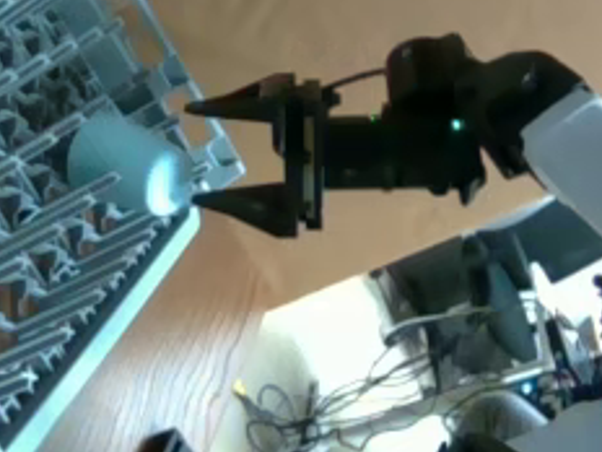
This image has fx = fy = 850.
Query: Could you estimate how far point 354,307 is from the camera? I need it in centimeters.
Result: Estimated at 339.4 cm.
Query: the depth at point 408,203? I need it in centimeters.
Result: It's 98.0 cm away.
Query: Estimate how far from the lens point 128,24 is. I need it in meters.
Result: 0.842 m or so.
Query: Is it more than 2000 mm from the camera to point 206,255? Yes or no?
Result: no
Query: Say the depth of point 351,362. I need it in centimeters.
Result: Point 351,362 sits about 316.8 cm away.
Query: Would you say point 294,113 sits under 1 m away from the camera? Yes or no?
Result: yes
